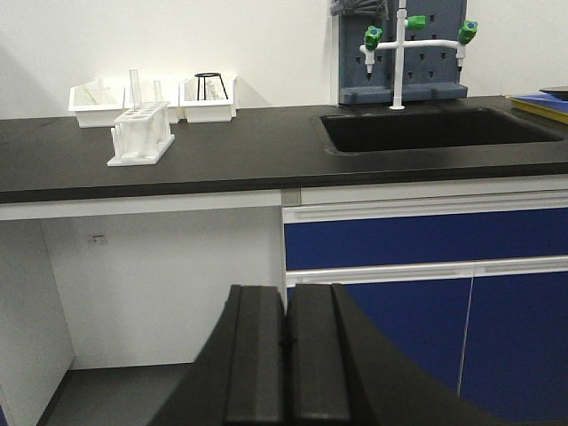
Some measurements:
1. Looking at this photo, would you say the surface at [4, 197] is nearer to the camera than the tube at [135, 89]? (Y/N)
Y
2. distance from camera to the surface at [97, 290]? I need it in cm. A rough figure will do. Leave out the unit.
133
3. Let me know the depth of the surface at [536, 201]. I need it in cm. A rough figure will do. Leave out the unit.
86
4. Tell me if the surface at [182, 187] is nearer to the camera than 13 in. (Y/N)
N
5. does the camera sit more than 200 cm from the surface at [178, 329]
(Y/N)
N
